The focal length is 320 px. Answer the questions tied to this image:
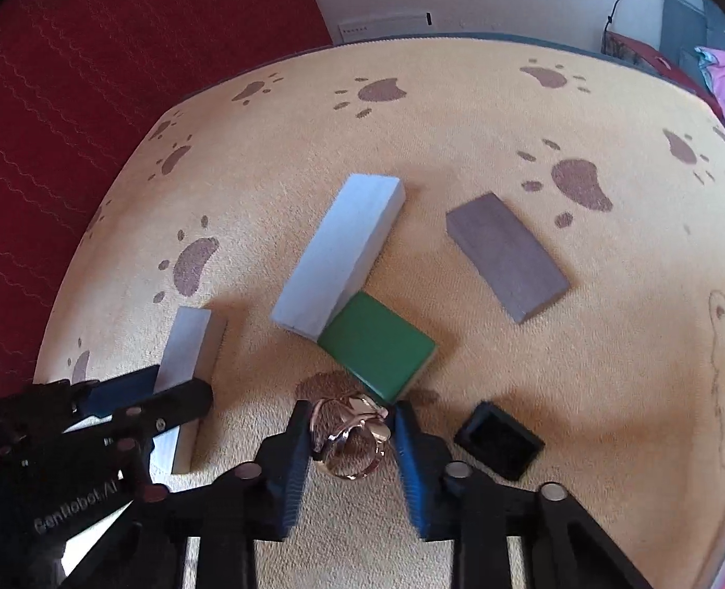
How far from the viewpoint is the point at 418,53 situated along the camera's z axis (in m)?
0.25

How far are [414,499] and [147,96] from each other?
0.61m

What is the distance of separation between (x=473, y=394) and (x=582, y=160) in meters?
0.16

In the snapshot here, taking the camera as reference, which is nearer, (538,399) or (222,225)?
(538,399)

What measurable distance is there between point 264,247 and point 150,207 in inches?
6.70

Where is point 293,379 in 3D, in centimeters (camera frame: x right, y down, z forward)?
(-3.2, 3.9, 14.2)

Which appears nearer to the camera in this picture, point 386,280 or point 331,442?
point 331,442

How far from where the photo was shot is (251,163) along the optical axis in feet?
0.73

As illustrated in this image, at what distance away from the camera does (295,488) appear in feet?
0.25

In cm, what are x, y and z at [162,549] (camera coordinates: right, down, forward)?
(-4.3, 5.3, 4.2)

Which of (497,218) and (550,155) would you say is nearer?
(497,218)

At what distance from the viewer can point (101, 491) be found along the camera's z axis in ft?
0.18

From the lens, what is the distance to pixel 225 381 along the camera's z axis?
15.1cm

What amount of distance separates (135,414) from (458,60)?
34.2 centimetres

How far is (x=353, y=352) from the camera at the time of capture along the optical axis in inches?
4.78

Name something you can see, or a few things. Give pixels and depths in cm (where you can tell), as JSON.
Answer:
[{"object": "gold ring ornament", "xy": [351, 439]}, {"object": "dark brown block", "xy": [505, 257], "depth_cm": 12.6}, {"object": "small black box", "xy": [500, 439], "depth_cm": 9.2}, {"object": "green block", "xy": [377, 345], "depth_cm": 12.0}, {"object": "longer pale block", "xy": [338, 257], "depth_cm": 14.6}]

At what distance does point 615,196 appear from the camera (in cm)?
13.8

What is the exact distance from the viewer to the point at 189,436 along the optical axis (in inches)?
5.38
